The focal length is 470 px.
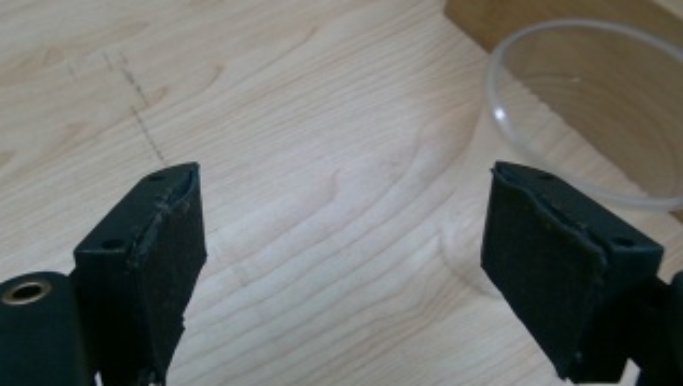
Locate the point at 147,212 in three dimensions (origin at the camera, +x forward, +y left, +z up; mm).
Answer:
(79, 34, -3)

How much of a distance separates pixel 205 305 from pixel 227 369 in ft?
0.092

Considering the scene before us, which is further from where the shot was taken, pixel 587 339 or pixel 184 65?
pixel 184 65

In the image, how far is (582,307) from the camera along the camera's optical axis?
7.5 centimetres

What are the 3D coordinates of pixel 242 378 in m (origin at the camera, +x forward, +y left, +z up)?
(0.175, 0.038, -0.071)

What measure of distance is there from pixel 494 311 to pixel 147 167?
0.564 feet

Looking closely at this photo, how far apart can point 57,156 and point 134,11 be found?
114 mm

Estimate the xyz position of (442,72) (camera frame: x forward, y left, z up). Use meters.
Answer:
(0.274, -0.057, 0.069)

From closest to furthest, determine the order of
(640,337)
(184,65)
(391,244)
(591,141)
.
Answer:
(640,337), (591,141), (391,244), (184,65)

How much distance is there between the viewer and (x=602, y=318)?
0.243 feet

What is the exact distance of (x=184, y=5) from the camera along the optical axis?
292 millimetres

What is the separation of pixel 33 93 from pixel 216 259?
0.146 meters

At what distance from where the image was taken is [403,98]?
0.855 ft

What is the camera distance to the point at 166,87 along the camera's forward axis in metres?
0.254

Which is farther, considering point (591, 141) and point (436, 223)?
point (436, 223)

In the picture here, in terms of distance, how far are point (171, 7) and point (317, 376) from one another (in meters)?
0.239

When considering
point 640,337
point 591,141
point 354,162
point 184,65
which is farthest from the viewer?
point 184,65

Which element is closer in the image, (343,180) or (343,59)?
(343,180)

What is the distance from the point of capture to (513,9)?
0.255 metres

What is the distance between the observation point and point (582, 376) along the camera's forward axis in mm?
79

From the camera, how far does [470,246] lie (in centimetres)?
21.2

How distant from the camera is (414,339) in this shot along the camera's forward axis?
0.621 ft

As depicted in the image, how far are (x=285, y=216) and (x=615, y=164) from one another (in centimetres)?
13.1
